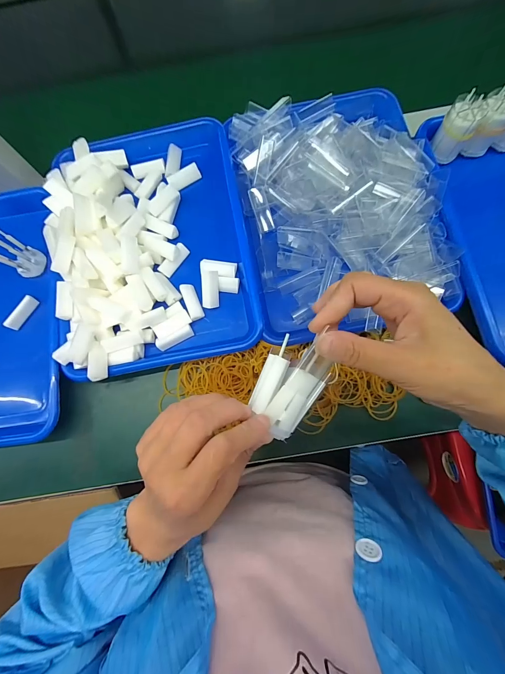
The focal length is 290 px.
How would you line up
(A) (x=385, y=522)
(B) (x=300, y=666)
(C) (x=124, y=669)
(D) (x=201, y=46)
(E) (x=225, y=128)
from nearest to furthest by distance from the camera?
(B) (x=300, y=666) < (C) (x=124, y=669) < (A) (x=385, y=522) < (E) (x=225, y=128) < (D) (x=201, y=46)

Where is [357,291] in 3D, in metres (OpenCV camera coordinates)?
(0.069, -0.030, 0.193)

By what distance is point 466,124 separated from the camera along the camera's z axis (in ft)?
1.123

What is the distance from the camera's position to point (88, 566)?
0.233 m

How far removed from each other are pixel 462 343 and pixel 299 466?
351 millimetres

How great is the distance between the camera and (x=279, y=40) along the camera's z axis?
647mm

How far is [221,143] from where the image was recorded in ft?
1.307

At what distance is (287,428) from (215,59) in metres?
0.807

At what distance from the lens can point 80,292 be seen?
1.089ft

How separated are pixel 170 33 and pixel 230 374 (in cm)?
71.4

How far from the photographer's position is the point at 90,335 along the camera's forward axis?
0.340 m

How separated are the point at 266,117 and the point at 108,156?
0.219m

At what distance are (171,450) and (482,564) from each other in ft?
0.921

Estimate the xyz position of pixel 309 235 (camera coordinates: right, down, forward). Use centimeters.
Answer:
(7.3, -13.0, 37.4)

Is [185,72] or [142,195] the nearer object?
[142,195]

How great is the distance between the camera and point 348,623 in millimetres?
197

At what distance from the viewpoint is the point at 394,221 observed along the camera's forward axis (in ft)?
1.119

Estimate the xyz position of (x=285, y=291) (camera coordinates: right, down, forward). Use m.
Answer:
(0.043, -0.058, 0.379)

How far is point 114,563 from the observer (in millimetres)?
231

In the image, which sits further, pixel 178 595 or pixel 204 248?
pixel 204 248

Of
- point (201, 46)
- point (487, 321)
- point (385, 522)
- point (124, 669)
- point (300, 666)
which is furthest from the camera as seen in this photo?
point (201, 46)

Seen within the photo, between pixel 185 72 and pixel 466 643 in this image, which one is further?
pixel 185 72

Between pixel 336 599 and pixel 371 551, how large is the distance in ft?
0.154
